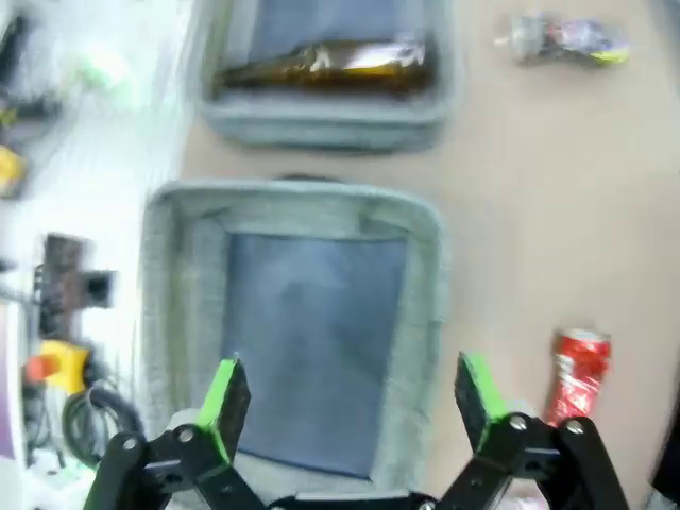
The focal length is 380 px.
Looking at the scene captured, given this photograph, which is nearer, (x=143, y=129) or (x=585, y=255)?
(x=585, y=255)

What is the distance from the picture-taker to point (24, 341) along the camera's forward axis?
1.664ft

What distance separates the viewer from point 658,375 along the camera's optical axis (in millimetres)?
323

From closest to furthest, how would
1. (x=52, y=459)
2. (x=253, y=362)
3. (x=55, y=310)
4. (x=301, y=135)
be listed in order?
(x=301, y=135)
(x=253, y=362)
(x=55, y=310)
(x=52, y=459)

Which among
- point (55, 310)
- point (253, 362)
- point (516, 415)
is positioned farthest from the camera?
point (55, 310)

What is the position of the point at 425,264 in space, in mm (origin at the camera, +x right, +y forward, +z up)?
(68, 302, 0)

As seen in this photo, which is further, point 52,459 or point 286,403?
point 52,459

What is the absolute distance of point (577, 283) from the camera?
0.34m

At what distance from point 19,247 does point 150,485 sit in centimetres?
68.3

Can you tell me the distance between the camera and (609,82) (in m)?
0.34

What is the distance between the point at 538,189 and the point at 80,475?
2.525ft

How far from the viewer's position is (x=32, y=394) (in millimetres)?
507

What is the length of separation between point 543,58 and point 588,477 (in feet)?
1.40

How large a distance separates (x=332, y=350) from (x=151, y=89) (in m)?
0.48

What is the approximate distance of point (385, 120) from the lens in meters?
0.28

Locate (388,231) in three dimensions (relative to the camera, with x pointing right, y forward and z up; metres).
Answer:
(0.041, 0.330, 0.028)

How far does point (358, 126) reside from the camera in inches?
11.61

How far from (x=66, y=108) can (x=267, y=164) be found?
459 mm

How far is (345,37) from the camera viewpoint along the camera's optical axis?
35.2 centimetres

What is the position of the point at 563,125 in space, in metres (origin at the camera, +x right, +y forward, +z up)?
(0.235, 0.343, 0.145)

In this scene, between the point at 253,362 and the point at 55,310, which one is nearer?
the point at 253,362

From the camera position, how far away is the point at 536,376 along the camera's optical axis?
0.34 metres

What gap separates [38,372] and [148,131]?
395mm
